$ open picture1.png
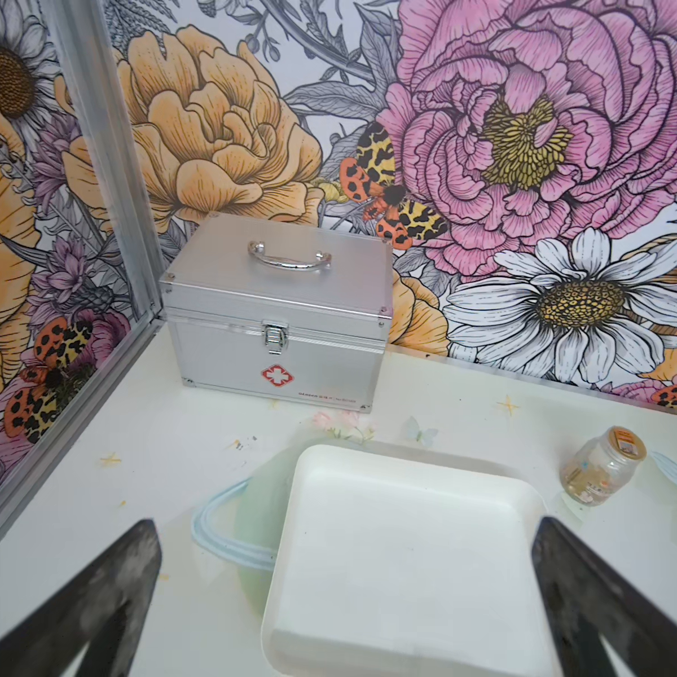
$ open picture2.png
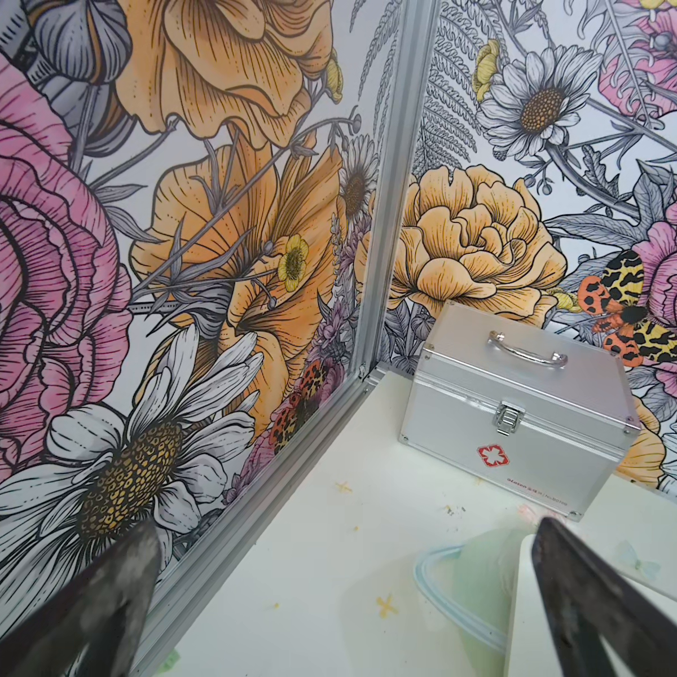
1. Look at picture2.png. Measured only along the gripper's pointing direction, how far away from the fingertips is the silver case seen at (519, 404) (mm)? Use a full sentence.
The remaining forward travel before the fingers are even with the silver case seen at (519, 404) is 309 millimeters.
